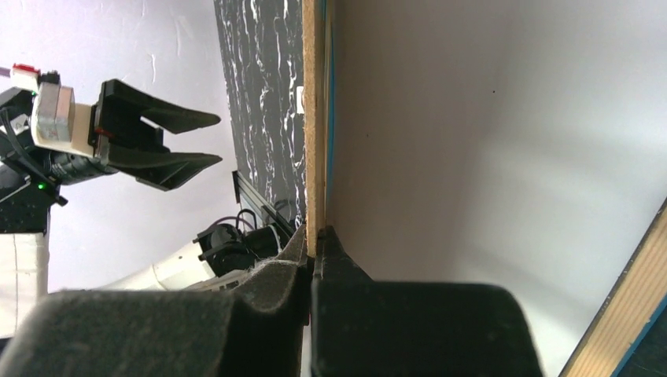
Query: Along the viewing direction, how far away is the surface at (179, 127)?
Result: 0.429m
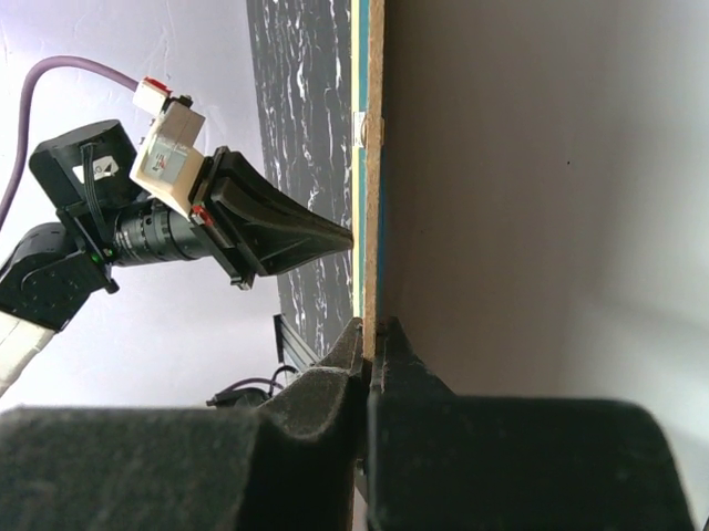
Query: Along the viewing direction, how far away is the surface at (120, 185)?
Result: 0.390m
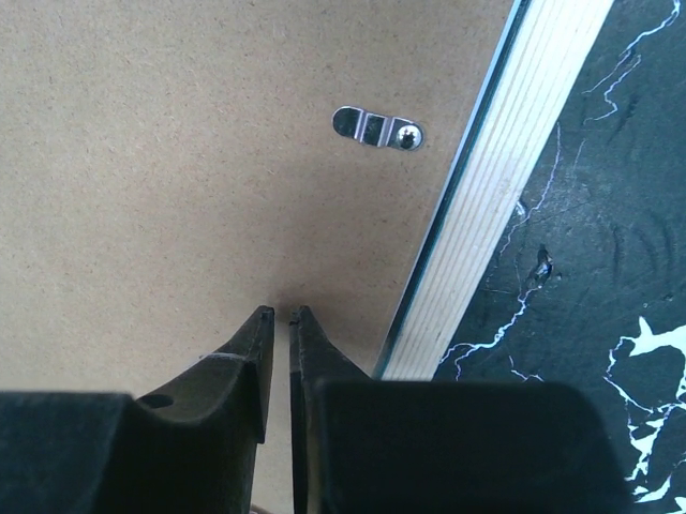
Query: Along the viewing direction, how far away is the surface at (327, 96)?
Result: 0.129m
